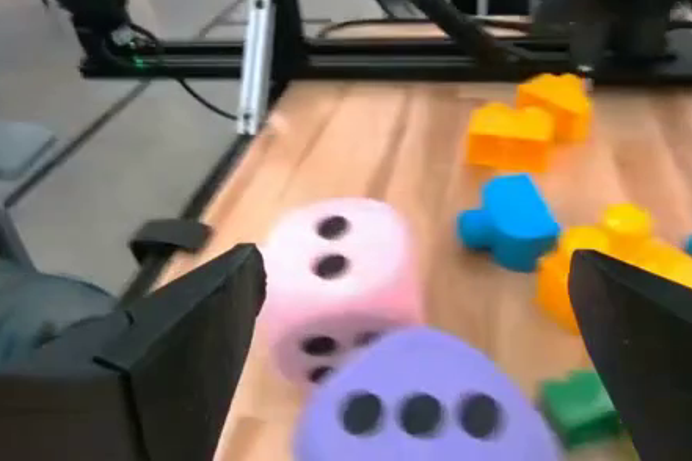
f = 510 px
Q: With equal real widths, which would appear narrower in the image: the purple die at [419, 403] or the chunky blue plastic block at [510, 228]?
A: the chunky blue plastic block
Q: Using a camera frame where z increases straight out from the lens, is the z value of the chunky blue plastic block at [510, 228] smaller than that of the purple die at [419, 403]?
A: no
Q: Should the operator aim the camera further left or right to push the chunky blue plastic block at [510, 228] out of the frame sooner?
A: left
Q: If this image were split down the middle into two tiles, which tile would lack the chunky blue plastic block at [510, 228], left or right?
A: left
